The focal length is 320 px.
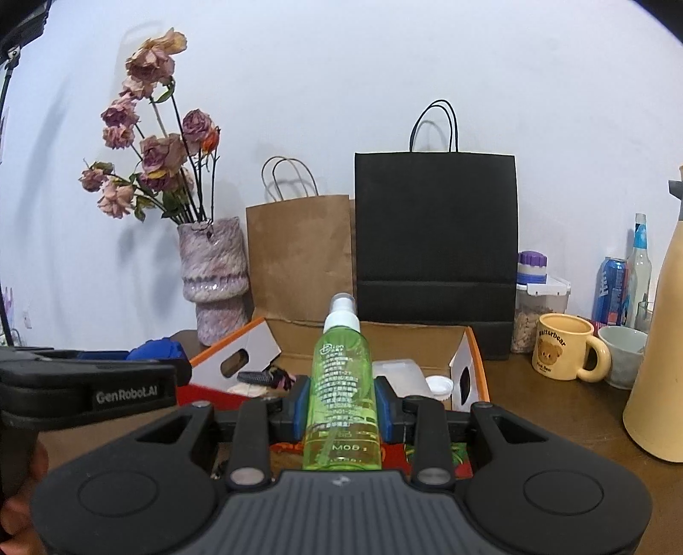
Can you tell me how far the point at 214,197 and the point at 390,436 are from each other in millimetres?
654

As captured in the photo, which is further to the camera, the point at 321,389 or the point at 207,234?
the point at 207,234

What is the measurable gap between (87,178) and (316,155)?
0.49m

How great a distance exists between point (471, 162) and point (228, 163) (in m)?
0.47

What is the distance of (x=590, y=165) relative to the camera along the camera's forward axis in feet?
1.46

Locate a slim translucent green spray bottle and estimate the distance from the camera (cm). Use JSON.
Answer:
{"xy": [342, 393], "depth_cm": 11.9}

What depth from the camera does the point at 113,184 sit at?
419 mm

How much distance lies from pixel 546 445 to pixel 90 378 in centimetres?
14.4

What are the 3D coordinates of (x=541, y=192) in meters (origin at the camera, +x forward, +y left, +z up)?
(0.489, -0.380, 0.222)

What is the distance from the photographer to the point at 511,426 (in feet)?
0.25

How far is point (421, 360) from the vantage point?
0.46 m

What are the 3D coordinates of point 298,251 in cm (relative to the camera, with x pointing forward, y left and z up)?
(54.5, 7.7, 9.9)

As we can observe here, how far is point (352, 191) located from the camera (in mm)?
560

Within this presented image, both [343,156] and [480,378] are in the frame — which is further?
[343,156]

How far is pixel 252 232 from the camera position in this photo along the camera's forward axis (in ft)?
1.90

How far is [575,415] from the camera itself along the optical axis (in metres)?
0.30

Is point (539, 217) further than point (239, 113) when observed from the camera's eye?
No

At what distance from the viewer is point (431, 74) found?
1.513 feet
